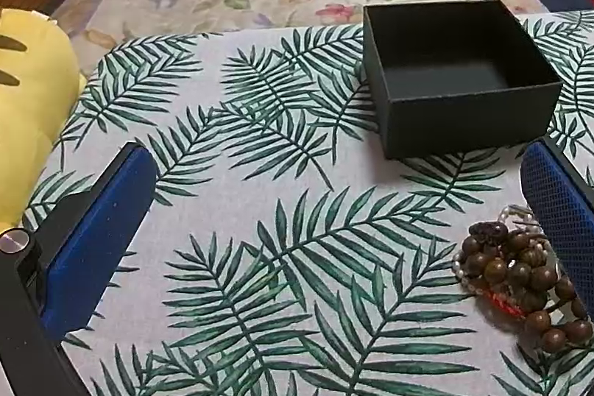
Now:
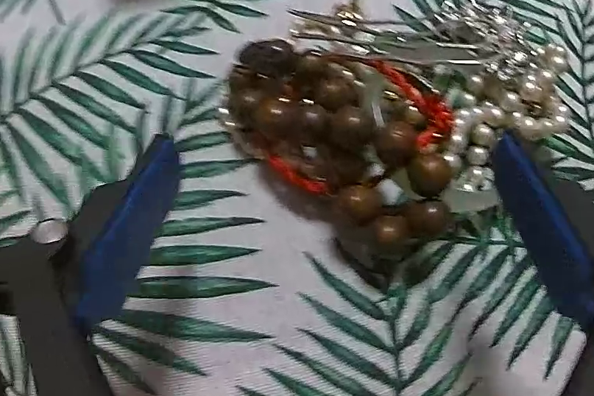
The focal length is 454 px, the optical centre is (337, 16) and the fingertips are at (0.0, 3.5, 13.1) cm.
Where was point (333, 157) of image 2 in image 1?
[528, 295]
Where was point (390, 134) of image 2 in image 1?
[566, 282]
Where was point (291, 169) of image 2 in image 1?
[502, 301]
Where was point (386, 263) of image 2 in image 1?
[547, 360]
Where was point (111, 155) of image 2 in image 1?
[376, 285]
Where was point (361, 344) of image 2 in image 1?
out of view
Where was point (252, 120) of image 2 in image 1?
[481, 271]
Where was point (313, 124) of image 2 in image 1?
[521, 275]
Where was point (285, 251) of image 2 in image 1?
[487, 350]
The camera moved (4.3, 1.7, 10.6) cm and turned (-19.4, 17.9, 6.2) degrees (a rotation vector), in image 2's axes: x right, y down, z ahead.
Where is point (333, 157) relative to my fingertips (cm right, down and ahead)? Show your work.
In image 1: (528, 295)
Lens distortion: too large to triangulate
Depth by eye ≈ 13.6 cm
Right of the camera ≈ -0.1 cm
Down from the camera ≈ 4.4 cm
From the fingertips = (right, down, depth) − fingertips = (-0.1, 4.4, 13.6) − (0.0, 3.5, 13.1) = (-0.1, 0.9, 0.5) cm
Between the fingers? maybe
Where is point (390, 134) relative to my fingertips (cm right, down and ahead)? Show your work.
In image 1: (566, 282)
Lens distortion: too large to triangulate
Depth by eye ≈ 13.1 cm
Right of the camera = (x − centre x) × depth / focal length = (390 − 337) × 13.1 / 454 = 1.5 cm
Down from the camera = (y − centre y) × depth / focal length = (134 − 16) × 13.1 / 454 = 3.4 cm
From the fingertips = (right, down, depth) − fingertips = (1.5, 3.4, 13.1) − (0.0, 3.5, 13.1) = (1.5, -0.1, 0.0) cm
Between the fingers? yes
